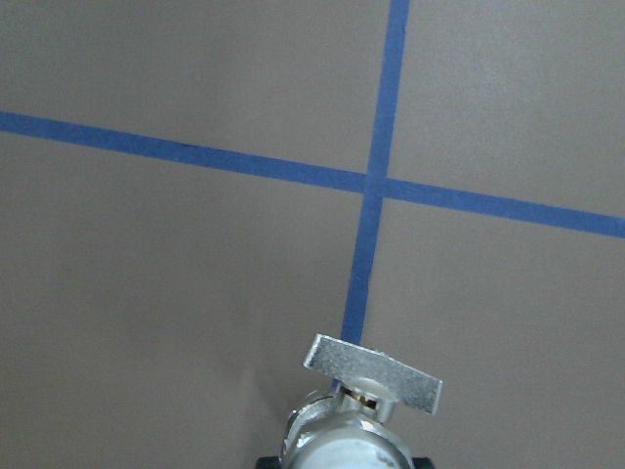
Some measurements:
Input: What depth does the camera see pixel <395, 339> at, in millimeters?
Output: Approximately 216 mm.
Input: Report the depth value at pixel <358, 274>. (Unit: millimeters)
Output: Close to 219 mm.
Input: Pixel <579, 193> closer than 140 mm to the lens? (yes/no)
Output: no
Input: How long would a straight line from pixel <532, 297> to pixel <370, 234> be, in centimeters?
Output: Just about 8.4 cm.
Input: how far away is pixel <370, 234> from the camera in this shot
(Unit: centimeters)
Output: Somewhere near 22.1 cm.
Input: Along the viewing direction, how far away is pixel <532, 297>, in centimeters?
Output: Roughly 22.0 cm from the viewpoint.
